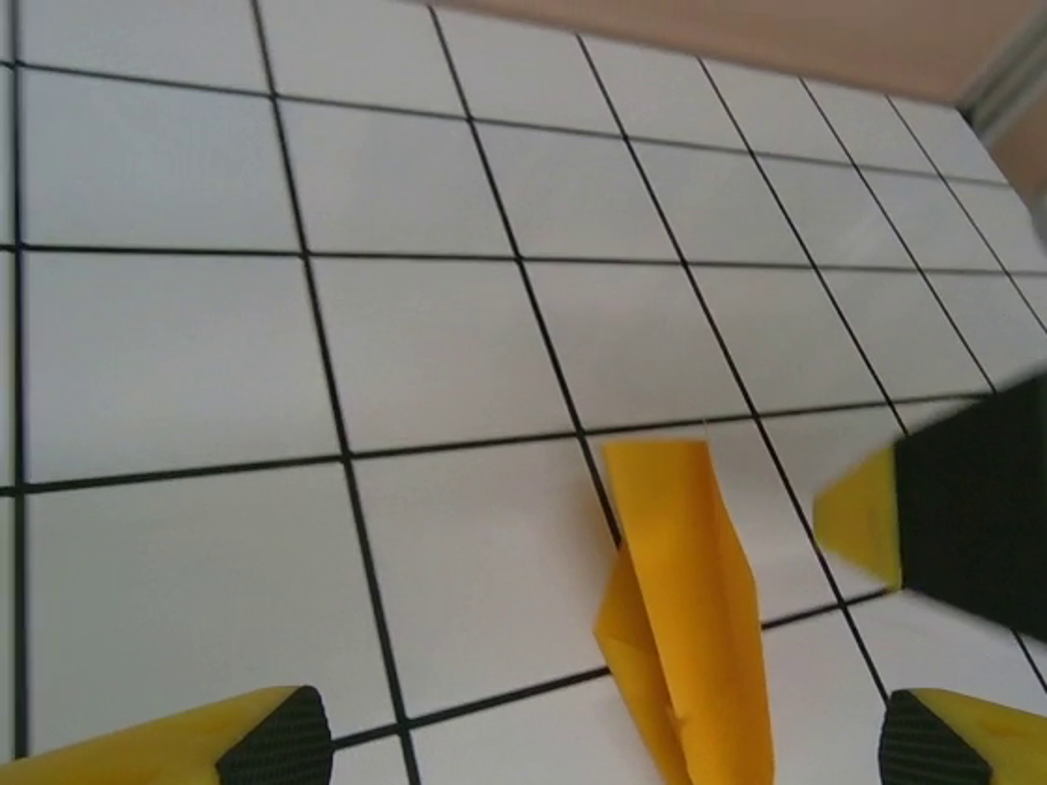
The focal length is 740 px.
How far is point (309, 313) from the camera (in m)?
0.302
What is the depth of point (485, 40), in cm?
44.4
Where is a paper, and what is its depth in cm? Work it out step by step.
Pixel: (679, 617)
Edges: (613, 677), (762, 661)
Size in pixels = sqrt((762 - 613)^2 + (677 - 661)^2) = 150 px
Physical size: about 5.5 cm
Distance from the camera = focal length * physical size / size in pixels = 740 * 5.5 / 150 = 27.1 cm
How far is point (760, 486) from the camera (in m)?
0.350
